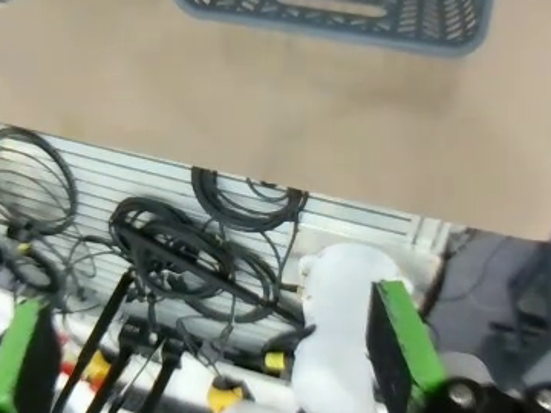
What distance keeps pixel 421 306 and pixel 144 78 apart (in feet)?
1.90

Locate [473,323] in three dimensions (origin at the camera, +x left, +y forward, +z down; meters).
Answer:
(-0.747, 1.985, 0.447)

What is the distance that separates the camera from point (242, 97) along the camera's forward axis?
22.59 inches

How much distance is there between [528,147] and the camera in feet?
1.70

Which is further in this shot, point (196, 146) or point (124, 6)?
point (196, 146)

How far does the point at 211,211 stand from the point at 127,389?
0.57m

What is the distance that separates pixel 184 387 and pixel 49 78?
0.79m

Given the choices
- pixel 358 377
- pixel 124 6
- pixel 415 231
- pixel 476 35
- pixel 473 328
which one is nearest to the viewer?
pixel 476 35

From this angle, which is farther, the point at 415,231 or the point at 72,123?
the point at 415,231

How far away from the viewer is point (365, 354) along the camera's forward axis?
2.359ft

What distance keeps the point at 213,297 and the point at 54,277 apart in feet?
1.28

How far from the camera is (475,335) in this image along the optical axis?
2.03 meters

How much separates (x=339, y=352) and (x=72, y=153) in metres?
0.55

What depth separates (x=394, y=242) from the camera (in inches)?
33.06

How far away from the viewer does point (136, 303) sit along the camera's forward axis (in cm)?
113.5

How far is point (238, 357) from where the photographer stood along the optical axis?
114.8cm

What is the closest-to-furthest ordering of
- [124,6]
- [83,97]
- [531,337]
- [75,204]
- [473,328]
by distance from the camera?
[124,6], [83,97], [75,204], [531,337], [473,328]

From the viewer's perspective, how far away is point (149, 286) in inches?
39.95

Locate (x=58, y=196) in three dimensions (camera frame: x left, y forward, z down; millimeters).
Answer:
(406, 993, -15)

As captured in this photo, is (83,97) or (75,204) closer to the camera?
(83,97)

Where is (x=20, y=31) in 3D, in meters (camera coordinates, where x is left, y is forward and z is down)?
(0.302, 0.591, -0.206)

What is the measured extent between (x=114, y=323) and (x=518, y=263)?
1309mm

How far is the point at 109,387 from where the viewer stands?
105.0cm
